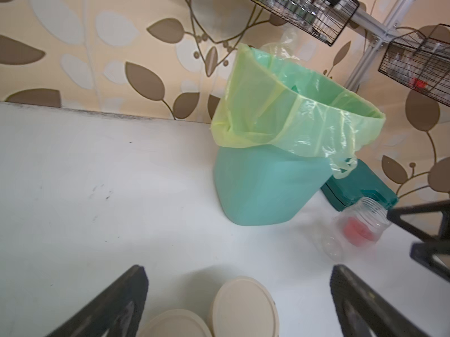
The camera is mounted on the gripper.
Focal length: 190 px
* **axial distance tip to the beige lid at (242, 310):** 6.0 cm.
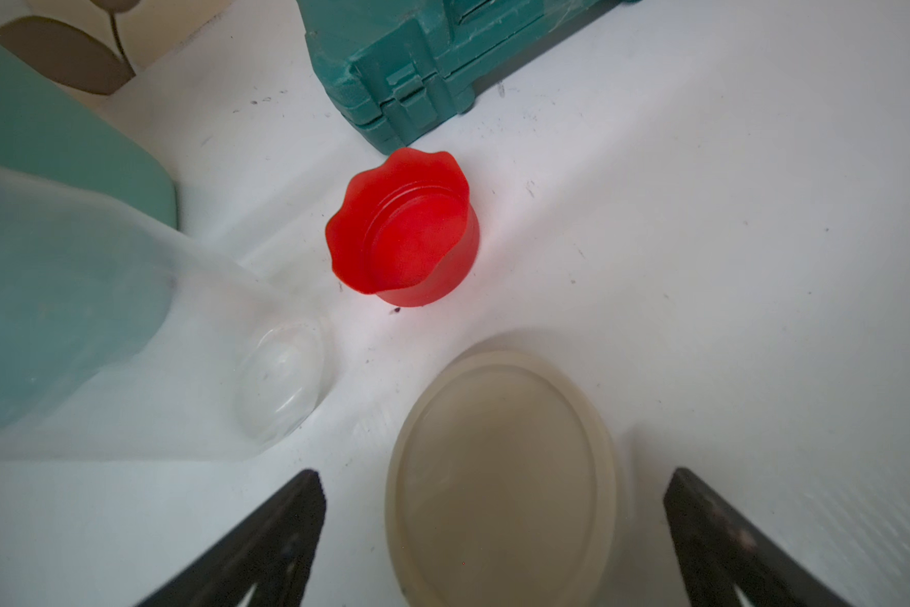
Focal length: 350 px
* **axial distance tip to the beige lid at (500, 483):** 2.0 cm.
